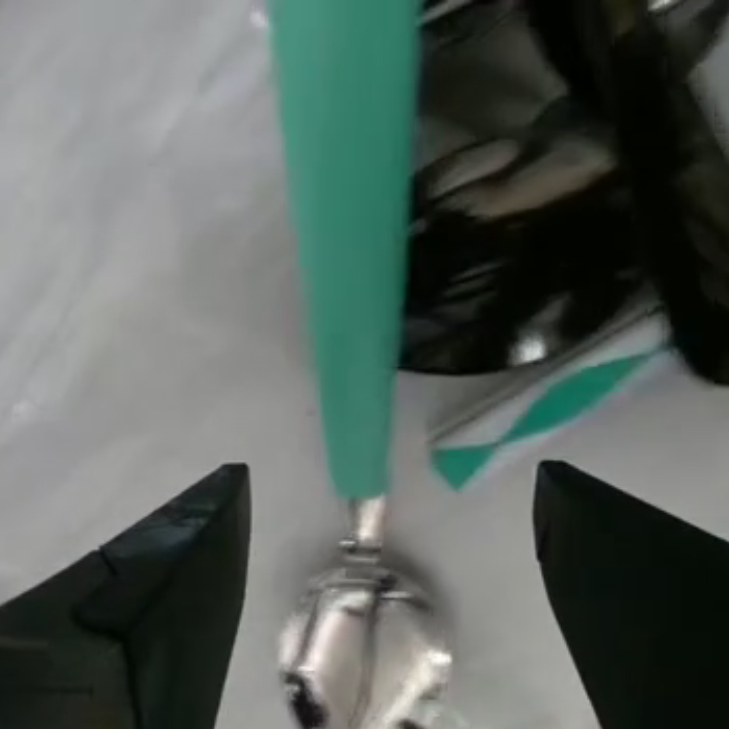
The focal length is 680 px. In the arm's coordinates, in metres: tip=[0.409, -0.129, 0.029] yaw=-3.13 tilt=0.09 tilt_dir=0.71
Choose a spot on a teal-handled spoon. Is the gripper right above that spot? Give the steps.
Teal-handled spoon: at (346, 313)
Going straight down, the gripper lands at: (381, 455)
Offset right in the picture ~ -0.007 m
Offset up in the picture ~ 0.029 m
Picture right, in the arm's axes = (cos(yaw), sin(yaw)) = (cos(-3.13), sin(-3.13)) = (-1.000, -0.012)
Picture up, in the arm's axes = (-sin(yaw), cos(yaw)) = (0.012, -1.000)
Move = offset right * picture right + offset up * picture up = -0.007 * (-1.000, -0.012) + 0.029 * (0.012, -1.000) = (0.007, -0.029) m
Target = tip + move = (0.409, -0.129) + (0.007, -0.029) = (0.416, -0.158) m
Length of the move = sqrt(0.007**2 + (-0.029)**2) = 0.030 m
Lined up (within 0.02 m)? 0.030 >= 0.02, so no
